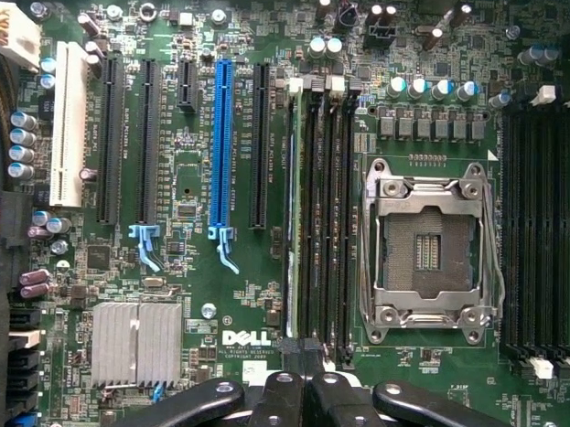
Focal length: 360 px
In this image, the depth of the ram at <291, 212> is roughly 19.7 centimetres.
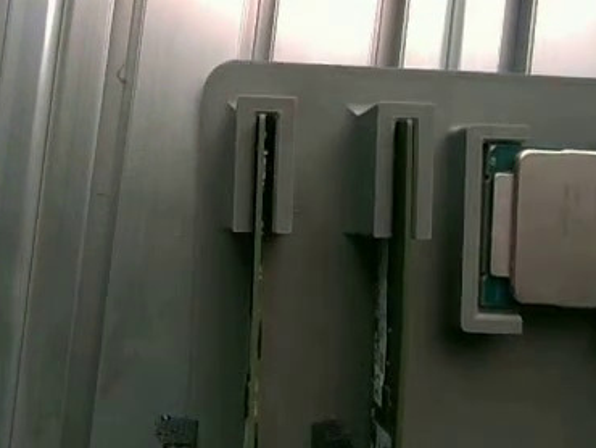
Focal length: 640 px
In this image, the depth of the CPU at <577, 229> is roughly 18.3 centimetres.
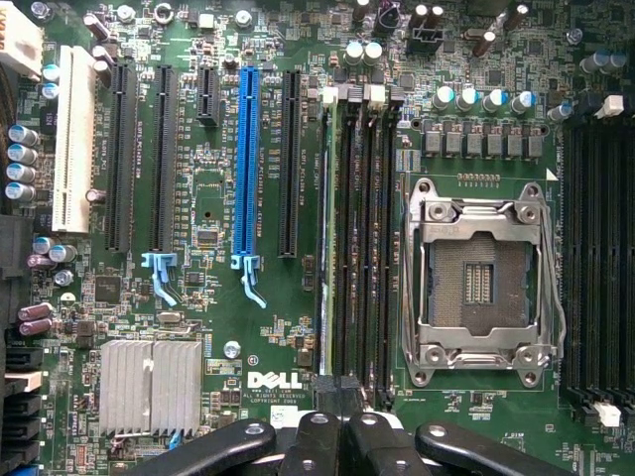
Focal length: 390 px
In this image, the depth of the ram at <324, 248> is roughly 18.9 centimetres.
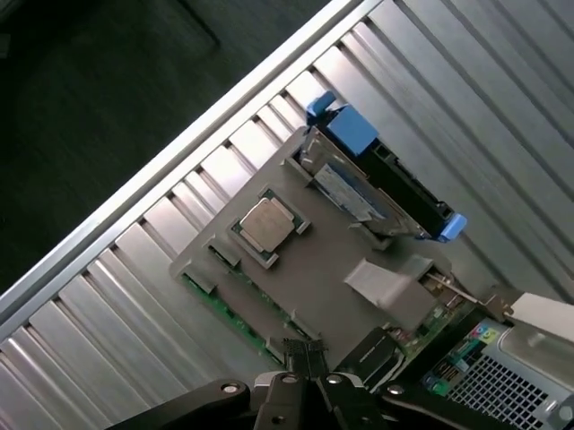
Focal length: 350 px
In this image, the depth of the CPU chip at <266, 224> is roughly 34.7 centimetres.
